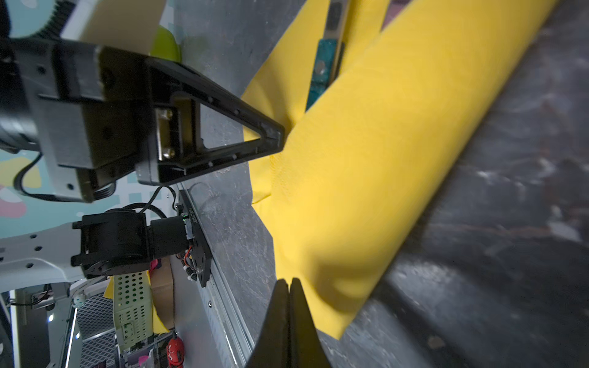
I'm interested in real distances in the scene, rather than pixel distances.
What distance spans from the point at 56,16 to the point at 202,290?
0.359 meters

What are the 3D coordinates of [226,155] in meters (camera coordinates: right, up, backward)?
(-0.039, 0.012, -0.130)

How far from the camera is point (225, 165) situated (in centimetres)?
13.1

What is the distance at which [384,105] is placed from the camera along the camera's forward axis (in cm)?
6.9

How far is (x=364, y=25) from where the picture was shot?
8.7 cm

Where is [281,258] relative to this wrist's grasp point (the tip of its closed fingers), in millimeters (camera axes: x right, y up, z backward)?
(-5, -3, -50)

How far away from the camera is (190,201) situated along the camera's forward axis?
400mm

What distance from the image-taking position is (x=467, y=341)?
0.232 feet

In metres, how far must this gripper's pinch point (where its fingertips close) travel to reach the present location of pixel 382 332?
0.048

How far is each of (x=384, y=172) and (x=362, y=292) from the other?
54 mm

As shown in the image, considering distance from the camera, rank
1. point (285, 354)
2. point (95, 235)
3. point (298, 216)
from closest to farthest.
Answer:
point (285, 354) < point (298, 216) < point (95, 235)

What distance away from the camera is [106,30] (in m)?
0.103

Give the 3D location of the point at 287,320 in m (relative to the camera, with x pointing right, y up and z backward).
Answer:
(-0.001, -0.046, -0.070)

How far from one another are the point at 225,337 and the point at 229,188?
0.190 meters

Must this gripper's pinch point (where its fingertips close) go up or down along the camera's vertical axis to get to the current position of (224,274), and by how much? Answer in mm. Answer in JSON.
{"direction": "down", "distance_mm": 69}

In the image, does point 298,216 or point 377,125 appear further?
point 298,216

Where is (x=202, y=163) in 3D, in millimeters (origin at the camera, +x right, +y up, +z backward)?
(-53, 7, -126)

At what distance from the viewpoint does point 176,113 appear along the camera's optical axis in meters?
0.117

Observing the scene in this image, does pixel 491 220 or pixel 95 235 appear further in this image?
pixel 95 235

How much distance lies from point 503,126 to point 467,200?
0.074 feet

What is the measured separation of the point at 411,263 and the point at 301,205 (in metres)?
0.055

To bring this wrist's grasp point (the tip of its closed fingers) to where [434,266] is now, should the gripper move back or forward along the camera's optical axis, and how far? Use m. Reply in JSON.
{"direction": "back", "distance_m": 0.017}

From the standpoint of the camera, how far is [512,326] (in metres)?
0.062

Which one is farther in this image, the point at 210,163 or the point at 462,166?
the point at 210,163

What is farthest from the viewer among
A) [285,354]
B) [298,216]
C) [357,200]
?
[298,216]

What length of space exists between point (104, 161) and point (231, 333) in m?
0.252

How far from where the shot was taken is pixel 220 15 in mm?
224
